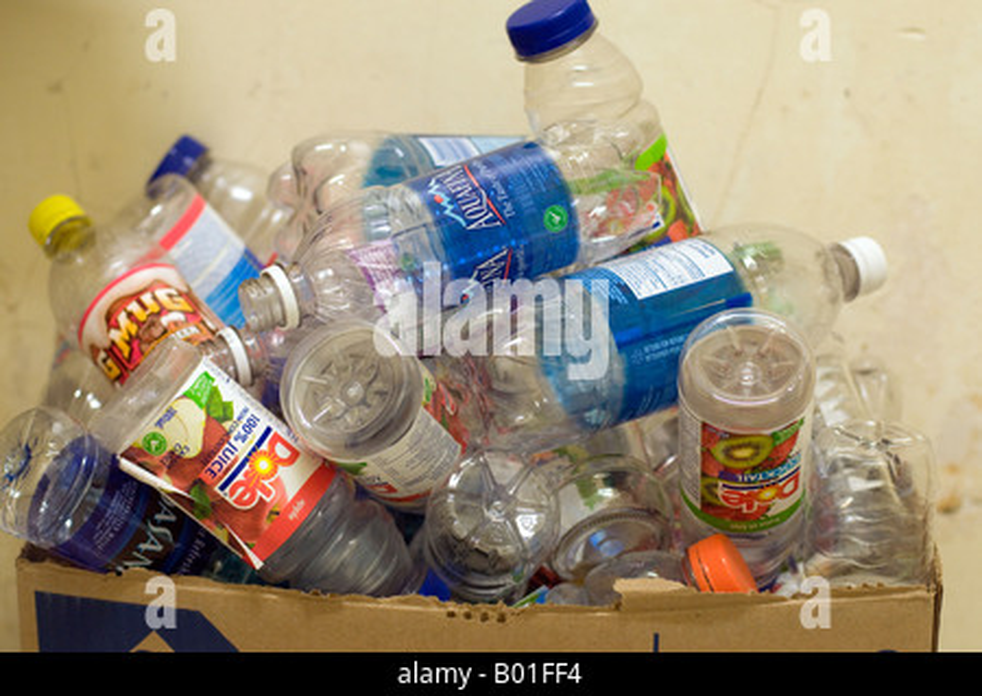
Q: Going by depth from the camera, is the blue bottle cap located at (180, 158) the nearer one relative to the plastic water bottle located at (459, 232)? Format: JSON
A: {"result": false}
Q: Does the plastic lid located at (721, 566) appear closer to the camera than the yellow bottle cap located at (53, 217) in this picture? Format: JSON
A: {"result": true}
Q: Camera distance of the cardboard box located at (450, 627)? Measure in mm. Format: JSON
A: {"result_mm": 747}
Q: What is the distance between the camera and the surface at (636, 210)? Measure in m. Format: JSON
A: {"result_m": 0.857}
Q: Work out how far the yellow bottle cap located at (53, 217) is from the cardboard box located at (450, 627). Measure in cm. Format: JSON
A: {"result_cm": 35.6}
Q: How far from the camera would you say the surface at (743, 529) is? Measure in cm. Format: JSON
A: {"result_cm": 76.7}
